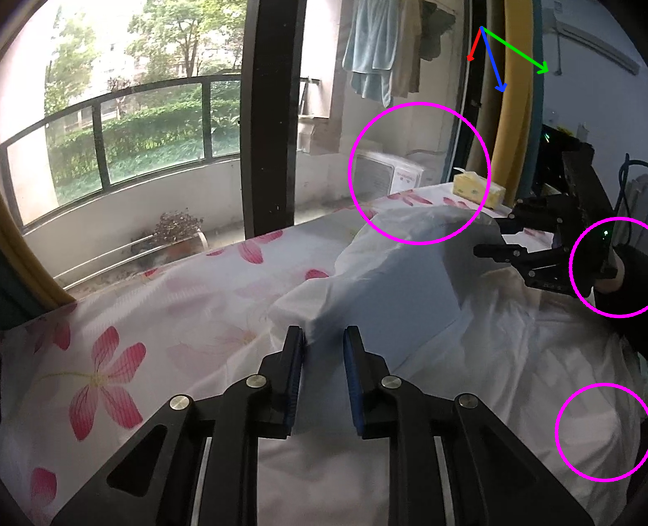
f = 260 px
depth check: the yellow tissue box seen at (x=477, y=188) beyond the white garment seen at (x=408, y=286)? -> Yes.
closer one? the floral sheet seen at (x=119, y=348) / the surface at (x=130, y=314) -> floral sheet seen at (x=119, y=348)
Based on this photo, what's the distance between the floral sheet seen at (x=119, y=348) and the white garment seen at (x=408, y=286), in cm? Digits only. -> 23.7
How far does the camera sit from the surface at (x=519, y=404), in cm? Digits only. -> 13.3
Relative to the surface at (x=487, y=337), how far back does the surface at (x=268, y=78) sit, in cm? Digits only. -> 7.8
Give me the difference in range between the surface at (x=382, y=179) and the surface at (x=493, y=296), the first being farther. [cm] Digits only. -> 179.5
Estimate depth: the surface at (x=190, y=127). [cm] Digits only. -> 130.8
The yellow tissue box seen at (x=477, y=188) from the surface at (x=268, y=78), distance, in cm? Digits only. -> 46.5
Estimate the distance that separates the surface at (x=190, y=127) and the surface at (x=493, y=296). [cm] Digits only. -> 174.8
